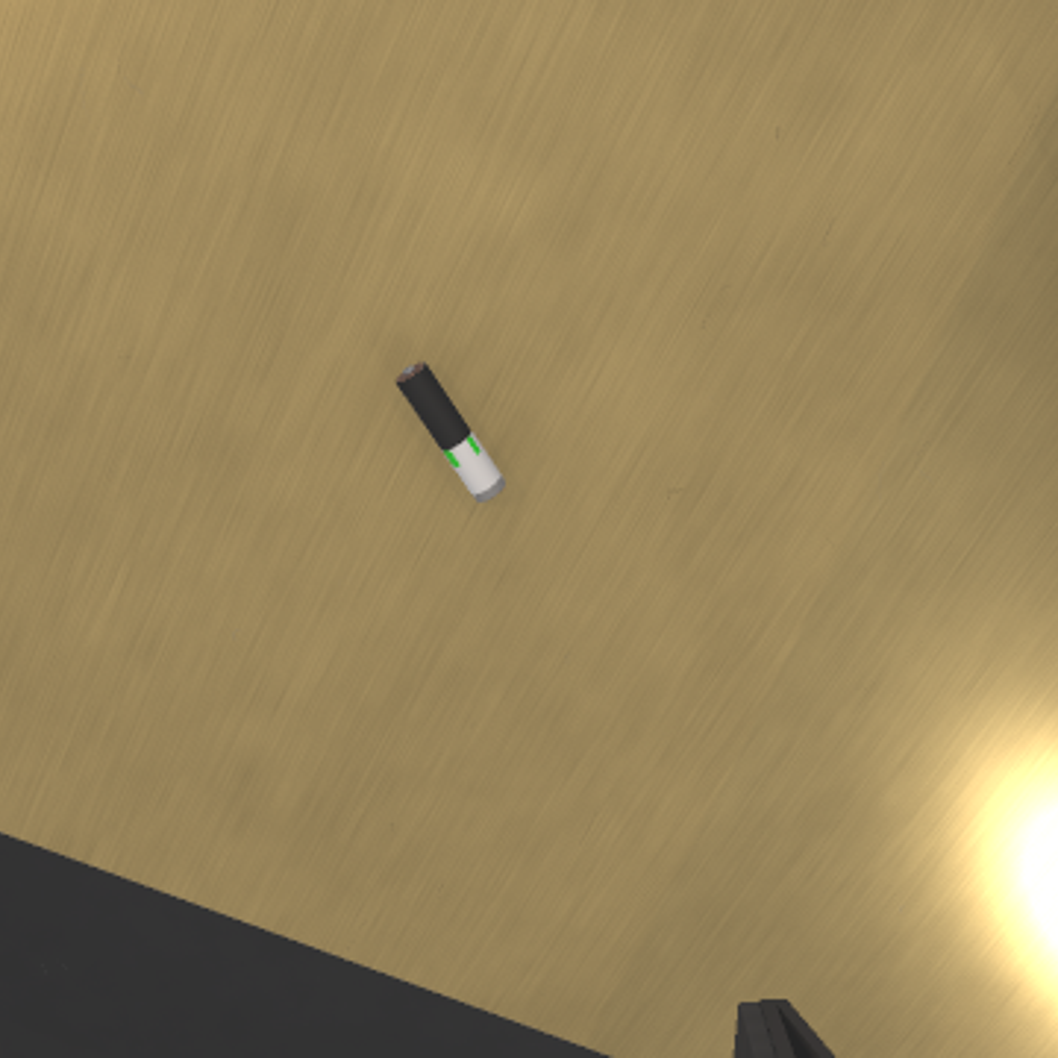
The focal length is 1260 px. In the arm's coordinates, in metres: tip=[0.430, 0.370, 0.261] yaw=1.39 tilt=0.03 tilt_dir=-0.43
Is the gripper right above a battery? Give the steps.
Battery: pixel (451, 430)
Where the gripper would land: (432, 387)
Error right in the image ≈ 0.005 m
Error up in the image ≈ -0.012 m
Image right, in the arm's axes = (cos(yaw), sin(yaw)) = (cos(1.39), sin(1.39)) = (0.180, 0.984)
Image up, in the arm's axes = (-sin(yaw), cos(yaw)) = (-0.984, 0.180)
Move = error right * image right + error up * image up = 0.005 * (0.180, 0.984) + (-0.012) * (-0.984, 0.180) = (0.013, 0.003) m
New position = tip + move = (0.430, 0.370) + (0.013, 0.003) = (0.443, 0.373) m
Length of the move = sqrt(0.013^2 + 0.003^2) = 0.013 m
Lined up (within 0.02 m)? 0.013 < 0.02, so yes
